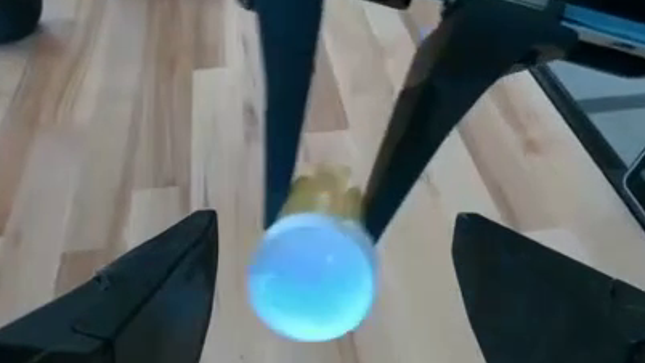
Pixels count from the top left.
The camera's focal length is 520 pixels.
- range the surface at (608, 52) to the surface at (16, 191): 39.7 cm
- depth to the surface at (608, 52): 15.2 cm
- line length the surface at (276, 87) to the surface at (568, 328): 10.3 cm
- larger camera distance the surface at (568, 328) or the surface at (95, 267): the surface at (95, 267)
